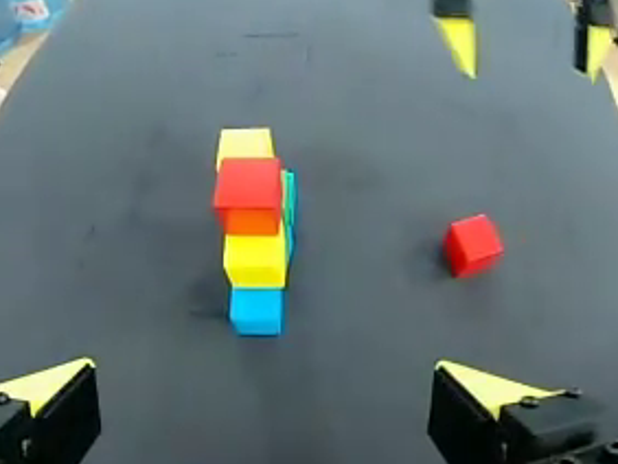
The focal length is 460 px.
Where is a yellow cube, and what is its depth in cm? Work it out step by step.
Position in the image: (253, 257)
Opposite edges: (224, 257), (285, 257)
Size in pixels = 285 - 224 = 61 px
True size ≈ 3.2 cm
Distance from the camera = focal length * true size / size in pixels = 460 * 3.2 / 61 = 24.1 cm
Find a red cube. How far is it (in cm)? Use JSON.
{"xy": [472, 239], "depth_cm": 29.2}
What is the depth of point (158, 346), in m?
0.305
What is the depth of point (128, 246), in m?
0.350
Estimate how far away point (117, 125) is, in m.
0.422
